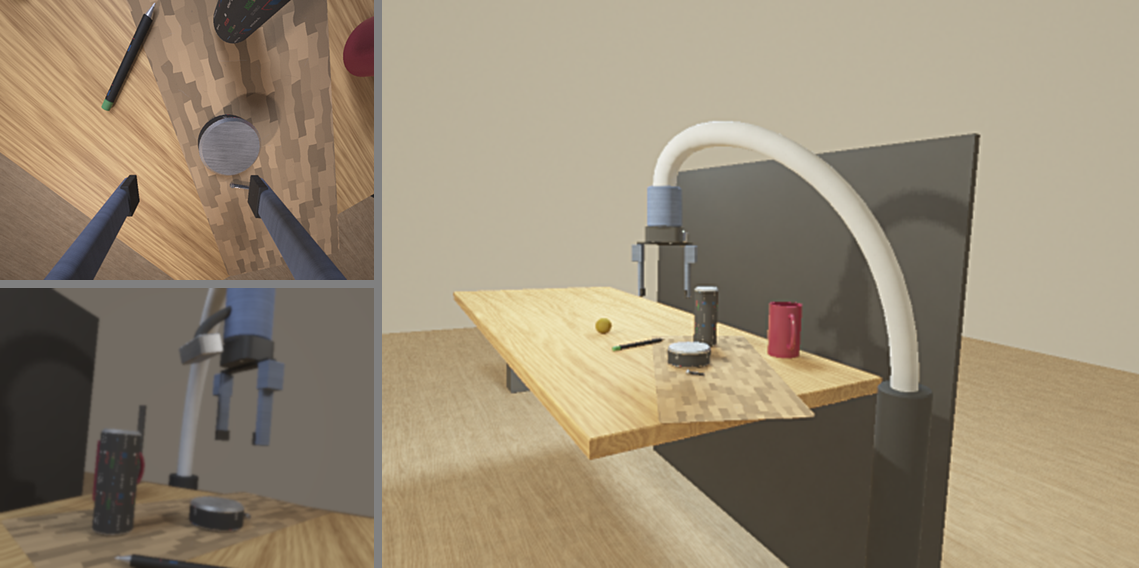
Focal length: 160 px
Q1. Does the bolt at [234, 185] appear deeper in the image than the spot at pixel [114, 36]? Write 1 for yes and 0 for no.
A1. 1

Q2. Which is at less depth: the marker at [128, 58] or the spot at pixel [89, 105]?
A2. marker at [128, 58]

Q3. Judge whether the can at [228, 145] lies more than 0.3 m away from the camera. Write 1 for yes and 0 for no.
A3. 0

